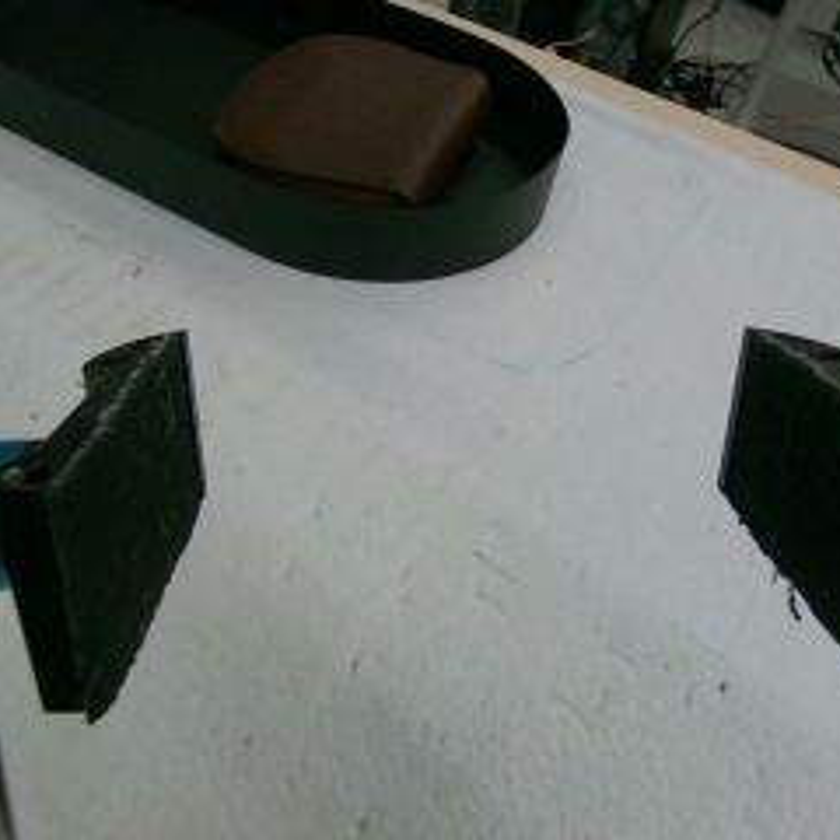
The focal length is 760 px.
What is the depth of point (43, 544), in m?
0.070
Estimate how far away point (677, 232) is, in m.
0.303
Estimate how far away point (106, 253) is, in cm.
25.2
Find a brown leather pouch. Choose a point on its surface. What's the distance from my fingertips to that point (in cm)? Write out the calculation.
Where the fingertips would meet: pixel (461, 463), depth ≈ 11.2 cm
Brown leather pouch: pixel (355, 117), depth ≈ 27.5 cm
Forward = object depth - fingertip depth = 27.5 - 11.2 = 16.3 cm
Right of the fingertips ≈ -2.6 cm
Down from the fingertips ≈ -11.6 cm
Straight-line distance = √(forward² + right² + down²) = √(16.3² + (-2.6)² + (-11.6)²) = 20.2 cm
